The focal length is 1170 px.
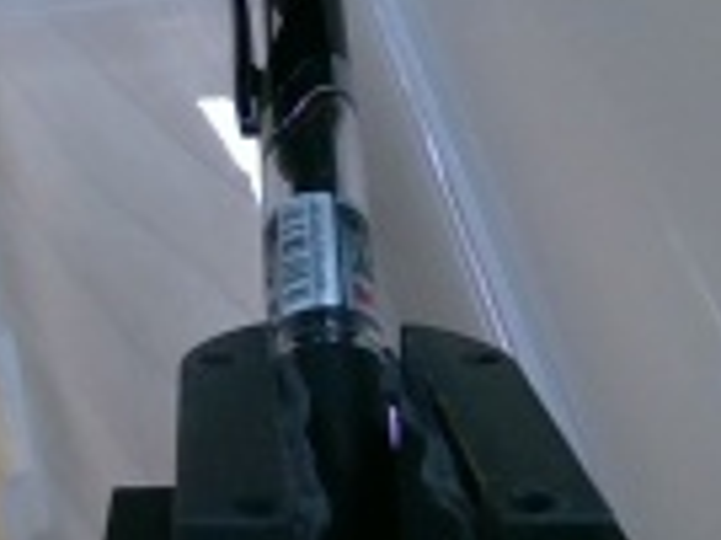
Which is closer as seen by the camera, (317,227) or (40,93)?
(317,227)

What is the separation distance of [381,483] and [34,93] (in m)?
0.130

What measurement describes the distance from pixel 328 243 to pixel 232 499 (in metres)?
0.032

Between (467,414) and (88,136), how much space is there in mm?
125

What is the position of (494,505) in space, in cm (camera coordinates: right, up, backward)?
(0.8, -1.5, -7.5)

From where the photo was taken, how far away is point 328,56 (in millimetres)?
120

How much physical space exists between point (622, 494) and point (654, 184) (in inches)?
2.34

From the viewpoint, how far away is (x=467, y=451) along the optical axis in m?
0.082

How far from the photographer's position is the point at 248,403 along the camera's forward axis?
0.088 m

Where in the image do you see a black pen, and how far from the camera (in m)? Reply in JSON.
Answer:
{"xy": [301, 98], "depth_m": 0.116}

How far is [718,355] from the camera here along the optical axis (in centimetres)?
19.3

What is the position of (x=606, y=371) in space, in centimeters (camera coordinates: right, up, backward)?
(3.8, -1.6, -18.8)

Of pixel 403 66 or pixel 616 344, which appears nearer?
pixel 616 344

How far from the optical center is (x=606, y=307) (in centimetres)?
19.5

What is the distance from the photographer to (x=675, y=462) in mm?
182

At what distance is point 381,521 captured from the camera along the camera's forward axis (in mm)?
90

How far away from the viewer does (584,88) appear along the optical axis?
21.9 centimetres

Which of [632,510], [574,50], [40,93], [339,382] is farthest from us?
[574,50]
